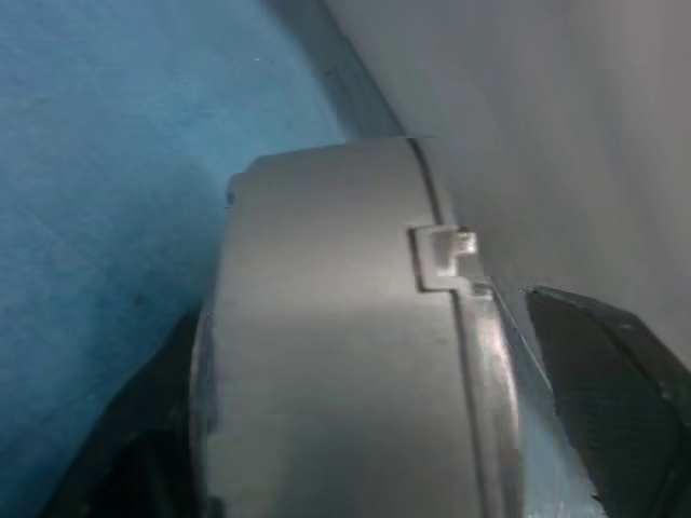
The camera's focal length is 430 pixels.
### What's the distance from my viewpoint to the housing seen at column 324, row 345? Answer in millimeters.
59 millimeters

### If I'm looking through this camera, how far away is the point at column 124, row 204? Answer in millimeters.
108 millimeters

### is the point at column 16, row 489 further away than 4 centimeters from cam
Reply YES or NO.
YES

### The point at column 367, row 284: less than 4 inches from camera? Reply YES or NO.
YES

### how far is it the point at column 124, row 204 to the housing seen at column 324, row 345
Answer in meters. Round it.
0.08 meters

